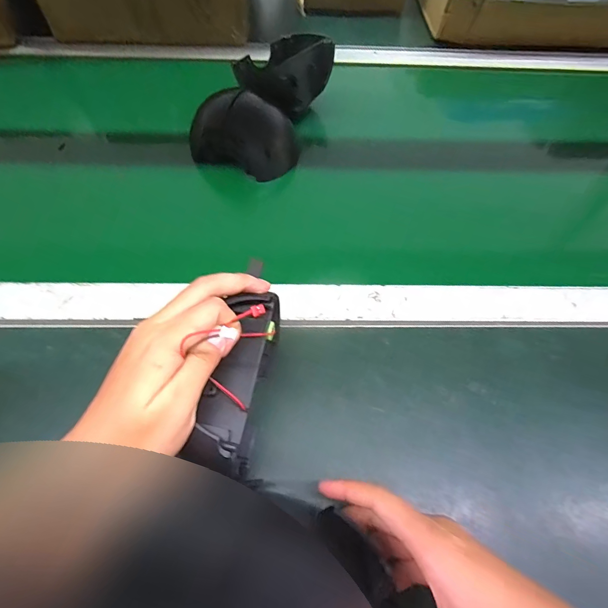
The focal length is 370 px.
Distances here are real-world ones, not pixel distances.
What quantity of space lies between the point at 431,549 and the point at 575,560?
0.15m

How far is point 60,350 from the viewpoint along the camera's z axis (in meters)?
0.33

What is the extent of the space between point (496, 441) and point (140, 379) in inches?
10.57

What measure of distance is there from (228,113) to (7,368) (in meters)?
0.33

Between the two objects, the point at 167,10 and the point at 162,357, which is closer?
the point at 162,357

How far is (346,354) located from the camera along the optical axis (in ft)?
1.07

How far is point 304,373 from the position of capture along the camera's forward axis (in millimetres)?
314

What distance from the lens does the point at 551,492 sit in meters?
0.28

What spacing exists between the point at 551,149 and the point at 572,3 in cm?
28.9

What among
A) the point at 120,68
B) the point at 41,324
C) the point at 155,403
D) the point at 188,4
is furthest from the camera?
the point at 120,68

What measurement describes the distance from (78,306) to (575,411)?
0.45m

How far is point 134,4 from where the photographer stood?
53.7 centimetres

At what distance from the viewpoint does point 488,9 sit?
54.9cm

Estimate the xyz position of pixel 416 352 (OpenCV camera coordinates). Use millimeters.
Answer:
(101, 43, 330)

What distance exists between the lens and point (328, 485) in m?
0.23

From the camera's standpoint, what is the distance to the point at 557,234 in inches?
24.15

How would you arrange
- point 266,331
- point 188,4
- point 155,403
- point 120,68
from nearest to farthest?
point 155,403 < point 266,331 < point 188,4 < point 120,68

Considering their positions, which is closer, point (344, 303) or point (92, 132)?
point (344, 303)

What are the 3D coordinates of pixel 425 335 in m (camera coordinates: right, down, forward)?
(0.112, 0.029, 0.337)

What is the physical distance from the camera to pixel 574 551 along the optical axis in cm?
25.4

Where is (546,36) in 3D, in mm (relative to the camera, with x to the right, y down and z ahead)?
(383, -422, 576)

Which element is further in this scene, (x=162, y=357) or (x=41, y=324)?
(x=41, y=324)

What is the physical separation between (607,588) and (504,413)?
0.12 m
